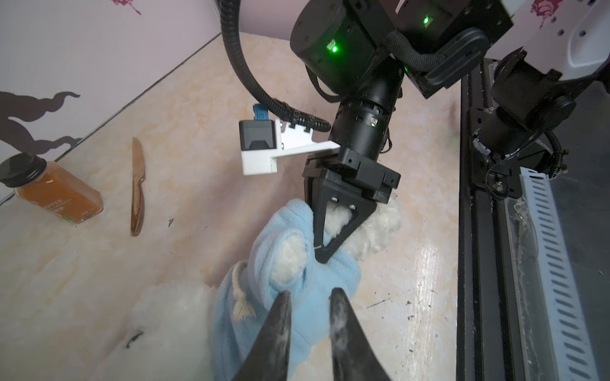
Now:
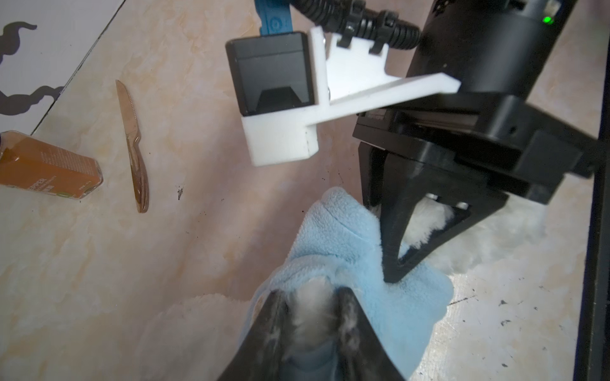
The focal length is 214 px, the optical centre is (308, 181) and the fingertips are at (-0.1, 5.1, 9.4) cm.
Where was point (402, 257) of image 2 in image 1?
[326, 245]
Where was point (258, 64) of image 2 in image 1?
[252, 130]
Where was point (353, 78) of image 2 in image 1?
[296, 141]
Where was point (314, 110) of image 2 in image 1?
[275, 151]
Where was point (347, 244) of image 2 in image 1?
[297, 225]
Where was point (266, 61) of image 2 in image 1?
[255, 129]
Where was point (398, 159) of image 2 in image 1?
[316, 179]
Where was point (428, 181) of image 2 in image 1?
[330, 189]
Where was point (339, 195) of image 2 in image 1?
[295, 200]
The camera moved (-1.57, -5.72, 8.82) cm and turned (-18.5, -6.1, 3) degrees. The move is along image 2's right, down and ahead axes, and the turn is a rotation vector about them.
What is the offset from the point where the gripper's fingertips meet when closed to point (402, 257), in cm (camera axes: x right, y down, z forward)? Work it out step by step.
Match in image 1: (326, 245)
Lens distortion: small
Without the rotation = (326, 245) rotated by (18.5, 6.1, -3) degrees = (350, 173)
Disparity in y = 173 - 257 = -84 px
Pixels from centre = 173 - 181 = -8 px
Depth = (focal length · move down - pixels from centre · move ahead) / disparity = (214 · (-5.72) - (-8) · 8.82) / (-84) = (-1224.08 - (-70.56)) / (-84) = -1153.52 / (-84) = 13.7 cm
Right of the camera ≈ 6.0 cm
Down from the camera ≈ 4.6 cm
Offset = (right, down, depth) - fingertips = (6.0, 4.6, 13.7) - (-0.1, 5.1, 9.4) = (6.1, -0.5, 4.3) cm
Between the fingers? no
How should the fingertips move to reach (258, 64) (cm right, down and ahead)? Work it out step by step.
Match in image 1: (252, 130)
Lens distortion: small, but non-square pixels can throw off triangulation
Estimated depth ≈ 7.9 cm
Right of the camera ≈ -1.8 cm
Down from the camera ≈ -4.0 cm
Offset = (right, down, depth) - fingertips = (-1.8, -4.0, 7.9) - (-0.1, 5.1, 9.4) = (-1.7, -9.1, -1.5) cm
Between the fingers? no
